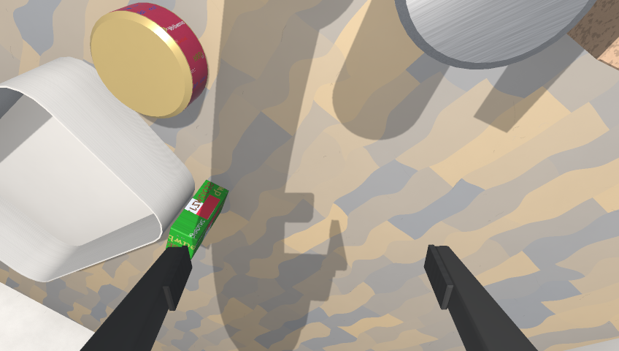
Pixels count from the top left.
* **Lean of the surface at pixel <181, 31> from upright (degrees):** 0
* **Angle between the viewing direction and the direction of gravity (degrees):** 40
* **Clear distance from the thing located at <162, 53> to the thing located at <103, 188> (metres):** 0.028
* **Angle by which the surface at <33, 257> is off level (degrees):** 90
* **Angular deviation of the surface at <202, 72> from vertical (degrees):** 0
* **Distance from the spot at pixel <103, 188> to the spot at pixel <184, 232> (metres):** 0.173
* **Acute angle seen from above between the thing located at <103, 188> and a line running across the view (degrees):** 33
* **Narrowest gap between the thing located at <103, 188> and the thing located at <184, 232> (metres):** 0.009
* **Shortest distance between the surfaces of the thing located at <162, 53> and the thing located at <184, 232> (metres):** 0.089
